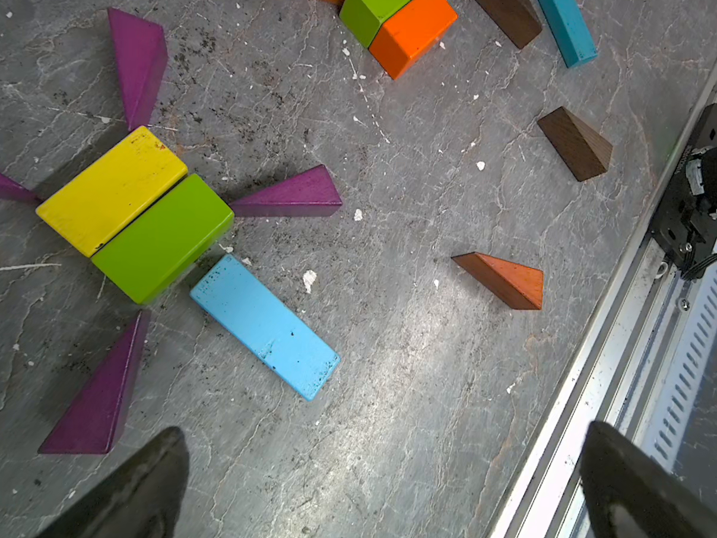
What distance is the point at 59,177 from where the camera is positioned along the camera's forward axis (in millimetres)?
214

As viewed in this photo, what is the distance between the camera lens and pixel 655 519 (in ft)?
0.223

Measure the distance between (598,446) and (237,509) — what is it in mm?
201

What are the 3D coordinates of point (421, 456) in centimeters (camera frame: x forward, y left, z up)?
(26.4, -4.2, -11.0)

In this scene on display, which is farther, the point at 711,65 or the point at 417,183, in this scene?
the point at 711,65

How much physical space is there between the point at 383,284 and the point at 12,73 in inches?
9.06

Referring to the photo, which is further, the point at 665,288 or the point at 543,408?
the point at 665,288

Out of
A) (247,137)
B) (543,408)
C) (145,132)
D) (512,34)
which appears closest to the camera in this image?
(145,132)

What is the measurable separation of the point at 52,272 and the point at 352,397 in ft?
0.561

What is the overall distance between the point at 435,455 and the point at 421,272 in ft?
0.363

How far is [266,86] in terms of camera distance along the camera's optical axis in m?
0.253

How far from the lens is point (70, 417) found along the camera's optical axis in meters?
0.184

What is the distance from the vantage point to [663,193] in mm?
370

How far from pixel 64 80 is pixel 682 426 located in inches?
20.01

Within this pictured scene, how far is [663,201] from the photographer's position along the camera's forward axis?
1.194 feet

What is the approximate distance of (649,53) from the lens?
0.391 metres

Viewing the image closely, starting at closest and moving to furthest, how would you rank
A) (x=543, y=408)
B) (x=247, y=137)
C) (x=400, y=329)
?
1. (x=247, y=137)
2. (x=400, y=329)
3. (x=543, y=408)

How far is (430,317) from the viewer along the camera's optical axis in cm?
27.5

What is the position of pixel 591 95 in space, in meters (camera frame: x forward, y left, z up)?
(0.352, -0.223, 0.155)

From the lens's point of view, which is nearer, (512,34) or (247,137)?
(247,137)

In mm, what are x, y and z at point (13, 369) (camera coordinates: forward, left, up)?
(203, 161, -43)

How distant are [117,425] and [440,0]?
30.8 centimetres

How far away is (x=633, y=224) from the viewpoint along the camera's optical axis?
0.352m
